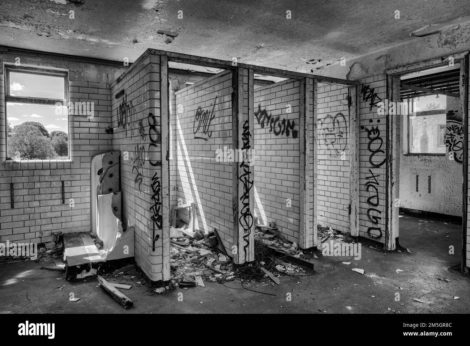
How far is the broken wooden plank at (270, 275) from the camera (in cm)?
416.4
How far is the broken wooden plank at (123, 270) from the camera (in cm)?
441.8
